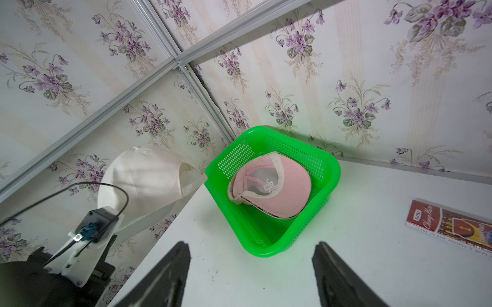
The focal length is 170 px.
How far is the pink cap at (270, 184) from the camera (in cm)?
49.6
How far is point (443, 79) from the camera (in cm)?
28.6
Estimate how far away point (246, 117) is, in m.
0.69
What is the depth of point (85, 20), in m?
0.46
